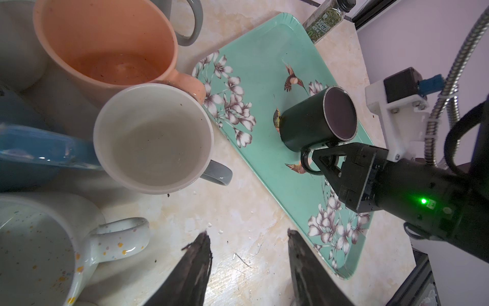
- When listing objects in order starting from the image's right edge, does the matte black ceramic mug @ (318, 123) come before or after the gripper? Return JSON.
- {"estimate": "before"}
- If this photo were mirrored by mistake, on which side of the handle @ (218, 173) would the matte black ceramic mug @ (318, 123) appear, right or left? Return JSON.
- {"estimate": "left"}
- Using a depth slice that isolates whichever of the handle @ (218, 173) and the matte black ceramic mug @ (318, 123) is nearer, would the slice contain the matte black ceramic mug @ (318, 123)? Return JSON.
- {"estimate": "no"}
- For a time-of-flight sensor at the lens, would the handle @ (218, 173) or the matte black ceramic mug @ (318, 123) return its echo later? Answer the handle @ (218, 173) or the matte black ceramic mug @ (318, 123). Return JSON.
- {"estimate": "the matte black ceramic mug"}
